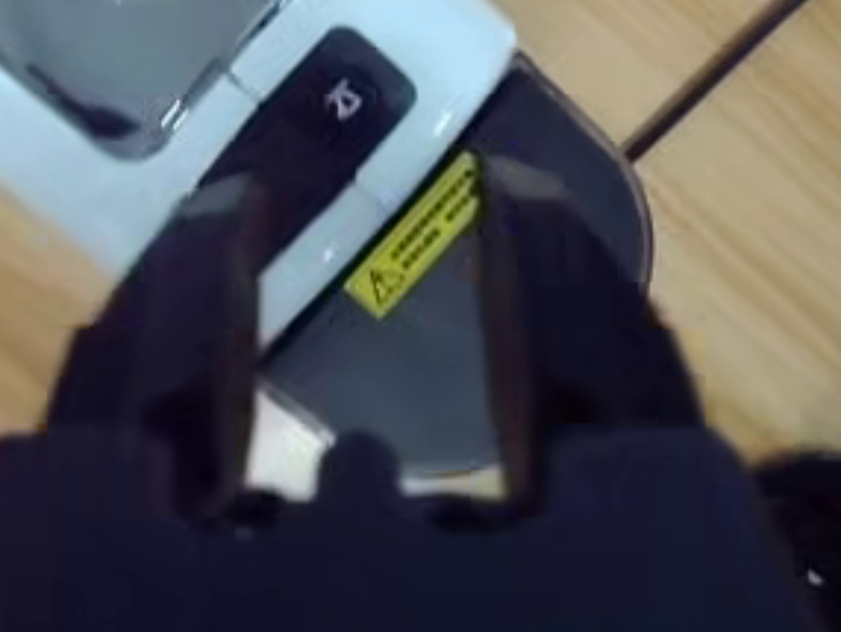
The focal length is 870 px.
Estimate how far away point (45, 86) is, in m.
0.158
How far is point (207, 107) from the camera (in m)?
0.156
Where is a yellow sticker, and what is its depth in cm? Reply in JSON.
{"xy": [442, 216], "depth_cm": 21.3}
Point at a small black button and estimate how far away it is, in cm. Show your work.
Location: (333, 113)
Opposite edges: (264, 107), (348, 181)
Size in pixels = sqrt((348 - 264)^2 + (181 - 107)^2) = 112 px
True size: about 2.0 cm
Distance = focal length * true size / size in pixels = 870 * 2.0 / 112 = 15.5 cm
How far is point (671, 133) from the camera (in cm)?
38.5
